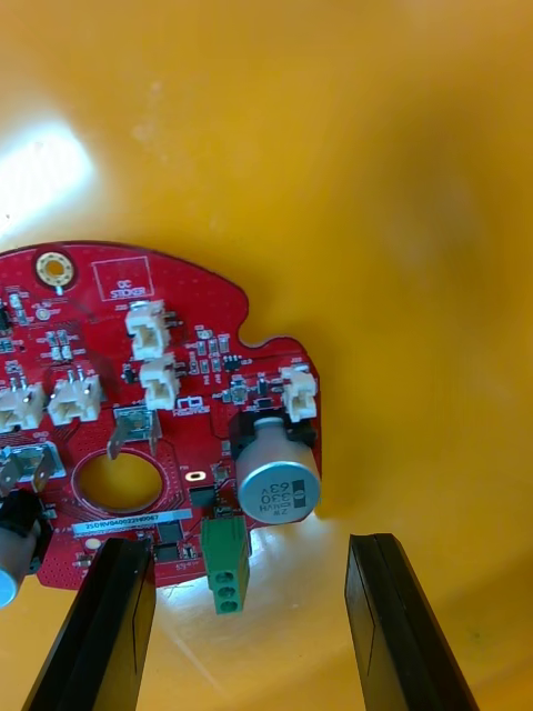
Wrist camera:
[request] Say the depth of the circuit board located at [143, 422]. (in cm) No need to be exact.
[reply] 9 cm or so.
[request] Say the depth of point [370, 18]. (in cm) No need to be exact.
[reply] It's about 8 cm away.
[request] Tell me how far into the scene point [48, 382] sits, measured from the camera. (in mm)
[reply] 85 mm or so.
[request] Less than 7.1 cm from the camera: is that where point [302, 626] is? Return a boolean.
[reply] false
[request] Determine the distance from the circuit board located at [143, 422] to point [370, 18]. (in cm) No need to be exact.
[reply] Best guess: 9 cm.
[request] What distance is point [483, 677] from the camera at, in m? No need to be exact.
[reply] It's roughly 0.14 m from the lens.
